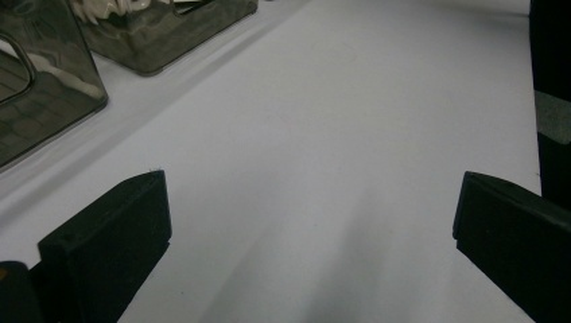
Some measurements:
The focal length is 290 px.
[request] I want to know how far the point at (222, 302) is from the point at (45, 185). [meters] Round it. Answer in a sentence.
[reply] That's roughly 0.11 meters.
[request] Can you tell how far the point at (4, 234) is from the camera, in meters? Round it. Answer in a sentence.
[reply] I'd estimate 0.13 meters.
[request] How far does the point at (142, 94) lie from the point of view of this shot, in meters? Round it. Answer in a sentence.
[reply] It's 0.20 meters away.
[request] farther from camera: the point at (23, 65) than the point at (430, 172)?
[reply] No
